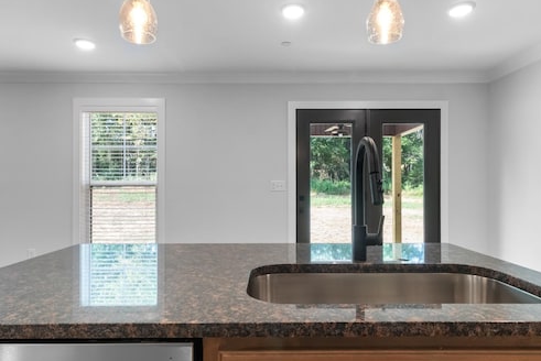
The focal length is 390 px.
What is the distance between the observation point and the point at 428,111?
4291mm

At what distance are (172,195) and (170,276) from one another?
10.8 feet

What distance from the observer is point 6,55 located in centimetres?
378

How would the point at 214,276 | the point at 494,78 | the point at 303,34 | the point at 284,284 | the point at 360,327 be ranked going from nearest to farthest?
the point at 360,327
the point at 214,276
the point at 284,284
the point at 303,34
the point at 494,78

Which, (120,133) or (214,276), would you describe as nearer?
(214,276)

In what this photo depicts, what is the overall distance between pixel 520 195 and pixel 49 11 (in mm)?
4280

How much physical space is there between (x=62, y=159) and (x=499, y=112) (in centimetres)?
471

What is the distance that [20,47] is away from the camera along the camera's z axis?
3567 millimetres

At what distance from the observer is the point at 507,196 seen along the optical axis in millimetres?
3922

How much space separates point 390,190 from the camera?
14.2 feet

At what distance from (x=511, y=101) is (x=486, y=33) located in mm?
1042

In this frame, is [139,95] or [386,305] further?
[139,95]

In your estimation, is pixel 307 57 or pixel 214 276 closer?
pixel 214 276

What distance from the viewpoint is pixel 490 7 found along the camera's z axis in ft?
8.82

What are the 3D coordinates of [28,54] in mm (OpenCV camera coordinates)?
(-2236, -1161, 3736)

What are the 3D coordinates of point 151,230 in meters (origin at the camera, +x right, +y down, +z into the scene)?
(-1.33, 0.56, 4.40)

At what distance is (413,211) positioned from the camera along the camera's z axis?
4311mm

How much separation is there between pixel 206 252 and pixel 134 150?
3.10 m

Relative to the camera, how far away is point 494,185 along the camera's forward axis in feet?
13.6

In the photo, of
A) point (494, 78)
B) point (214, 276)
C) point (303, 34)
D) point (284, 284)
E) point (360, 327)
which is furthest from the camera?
point (494, 78)

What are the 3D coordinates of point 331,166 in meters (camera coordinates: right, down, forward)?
(0.67, -0.15, 4.34)

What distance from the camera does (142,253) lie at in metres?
1.58

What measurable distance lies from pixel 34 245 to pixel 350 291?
4.21 meters
